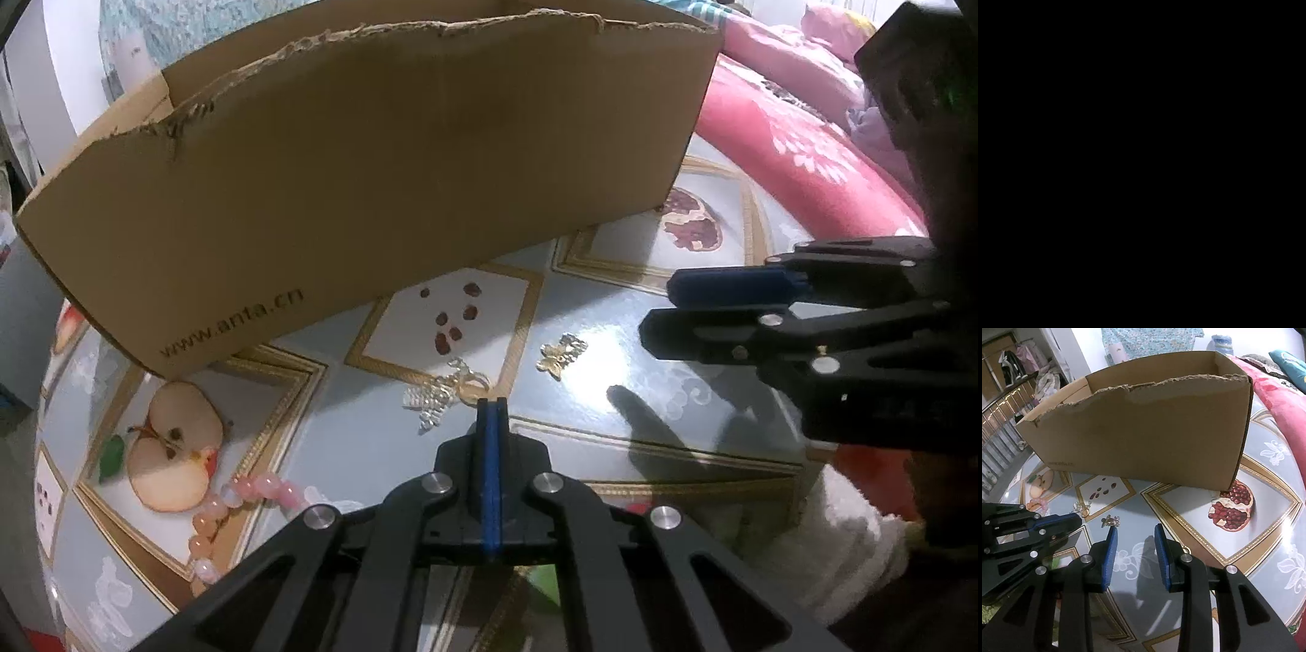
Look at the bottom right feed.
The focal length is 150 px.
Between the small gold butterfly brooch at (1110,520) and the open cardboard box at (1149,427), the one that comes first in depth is the open cardboard box.
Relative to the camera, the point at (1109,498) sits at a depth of 0.18 meters.
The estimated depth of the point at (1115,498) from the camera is 0.17 meters.
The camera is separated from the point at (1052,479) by 0.23 meters.
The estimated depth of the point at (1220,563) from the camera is 0.11 meters.
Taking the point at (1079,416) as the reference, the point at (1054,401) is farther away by 0.10 meters.
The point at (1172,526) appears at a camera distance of 0.14 meters.
